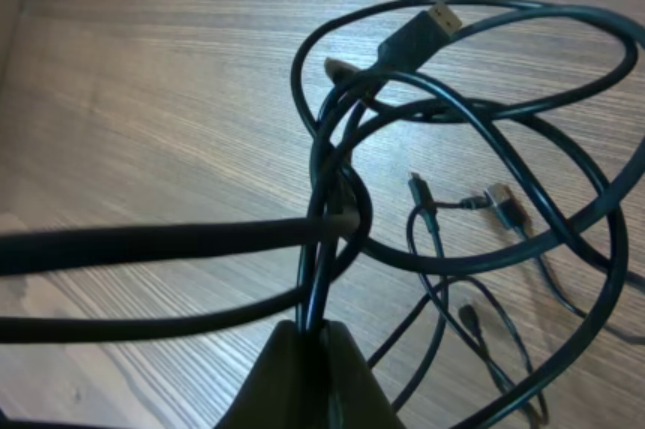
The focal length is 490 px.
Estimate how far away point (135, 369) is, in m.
0.486
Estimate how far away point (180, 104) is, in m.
0.486
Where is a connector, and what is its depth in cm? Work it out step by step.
Pixel: (503, 201)
Edges: (492, 186), (520, 228)
Apparent size = sqrt((520 - 492)**2 + (228 - 186)**2) = 50 px
Actual size ~ 3.0 cm
Distance = focal length * actual size / apparent size = 490 * 3.0 / 50 = 29.4 cm
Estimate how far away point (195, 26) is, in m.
0.485
